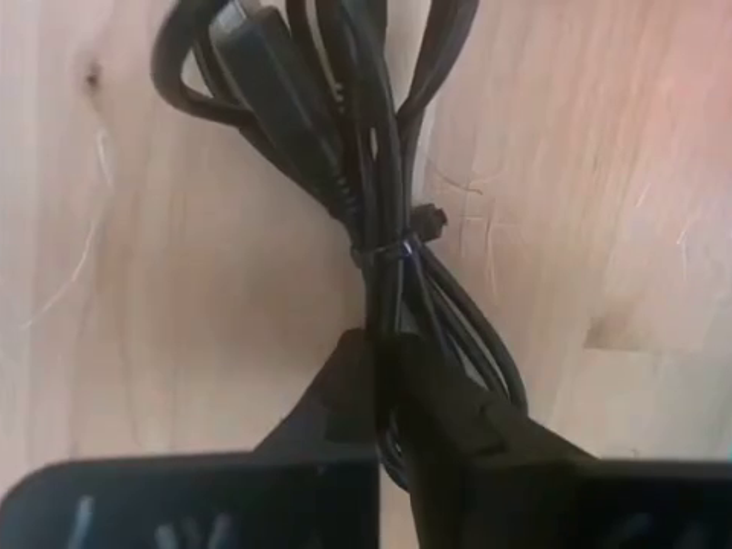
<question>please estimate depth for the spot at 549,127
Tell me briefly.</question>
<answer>9.6 centimetres.</answer>
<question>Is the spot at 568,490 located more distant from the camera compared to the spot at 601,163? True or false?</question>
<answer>false</answer>
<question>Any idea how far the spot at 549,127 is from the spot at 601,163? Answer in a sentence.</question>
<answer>My estimate is 1.4 centimetres.</answer>
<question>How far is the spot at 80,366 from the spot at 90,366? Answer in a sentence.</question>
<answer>I'd say 0.2 centimetres.</answer>
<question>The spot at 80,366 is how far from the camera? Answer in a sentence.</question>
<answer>I'd say 8.8 centimetres.</answer>
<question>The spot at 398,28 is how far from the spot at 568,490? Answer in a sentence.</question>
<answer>It comes to 7.3 centimetres.</answer>
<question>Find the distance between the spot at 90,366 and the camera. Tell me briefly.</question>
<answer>Estimated at 8.8 centimetres.</answer>
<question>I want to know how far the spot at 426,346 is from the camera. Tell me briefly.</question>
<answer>9.5 centimetres.</answer>
